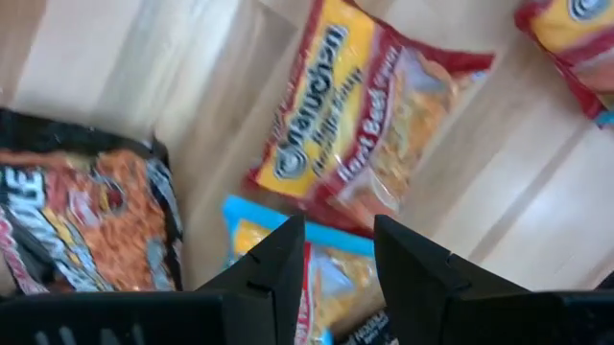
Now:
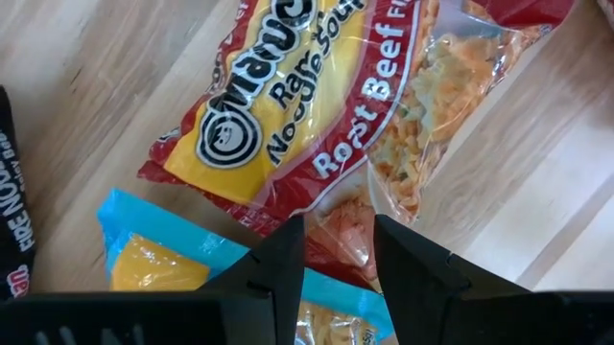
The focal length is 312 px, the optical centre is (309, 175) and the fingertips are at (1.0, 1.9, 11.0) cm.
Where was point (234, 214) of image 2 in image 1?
[297, 203]
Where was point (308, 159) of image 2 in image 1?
[335, 171]
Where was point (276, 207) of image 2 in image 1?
[319, 198]
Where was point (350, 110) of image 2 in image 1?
[357, 141]
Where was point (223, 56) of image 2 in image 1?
[282, 117]
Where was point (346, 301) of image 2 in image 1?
[364, 249]
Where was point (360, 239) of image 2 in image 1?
[368, 214]
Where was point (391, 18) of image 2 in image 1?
[377, 86]
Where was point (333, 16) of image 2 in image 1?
[343, 88]
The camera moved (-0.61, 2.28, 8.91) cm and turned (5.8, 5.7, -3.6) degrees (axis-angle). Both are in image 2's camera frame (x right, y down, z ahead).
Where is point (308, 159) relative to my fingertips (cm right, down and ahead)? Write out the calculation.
In image 1: (335, 171)
Lens distortion: small
Without the rotation = (335, 171) rotated by (-5.8, -5.7, 3.6) degrees = (303, 203)
Parallax in y = 203 - 159 = 44 px
Pixels from centre = 203 - 175 = 28 px
Depth = (focal length · move down - pixels from centre · move ahead) / parallax = (312 · 2.28 - 28 · 8.91) / 44 = (711.36 - 249.48) / 44 = 461.88 / 44 = 10.5 cm
Right of the camera = (x - centre x) · depth / focal length = (308 - 309) · 10.5 / 312 = 0.0 cm
Down from the camera = (y - centre y) · depth / focal length = (159 - 175) · 10.5 / 312 = -0.5 cm
From the fingertips = (right, down, depth) - fingertips = (0.0, -0.5, 10.5) - (1.0, 1.9, 11.0) = (-1.0, -2.4, -0.5) cm
Would closing now pinch that exact spot? no
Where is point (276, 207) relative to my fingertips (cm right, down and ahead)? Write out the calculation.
In image 1: (319, 198)
Lens distortion: small, but there's too little parallax to triangulate reliably
Estimated depth ≈ 10.5 cm
Right of the camera = (x - centre x) · depth / focal length = (276 - 309) · 10.5 / 312 = -1.1 cm
Down from the camera = (y - centre y) · depth / focal length = (207 - 175) · 10.5 / 312 = 1.1 cm
From the fingertips = (right, down, depth) - fingertips = (-1.1, 1.1, 10.5) - (1.0, 1.9, 11.0) = (-2.1, -0.8, -0.5) cm
Would closing now pinch that exact spot? maybe
